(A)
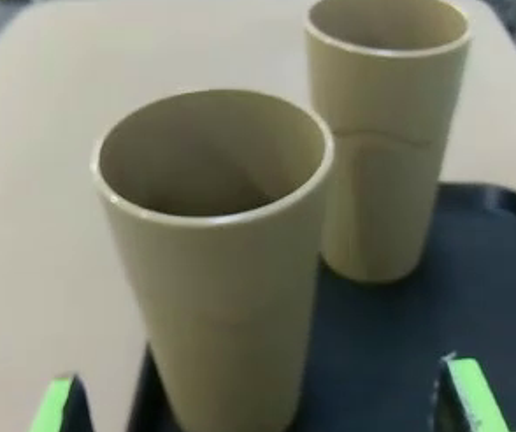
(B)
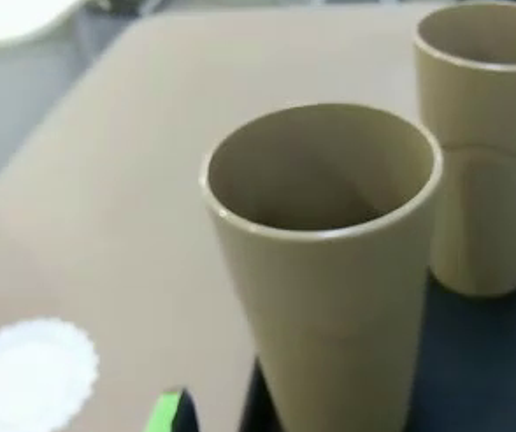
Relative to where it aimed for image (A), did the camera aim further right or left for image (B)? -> left
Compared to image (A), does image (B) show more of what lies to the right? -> no
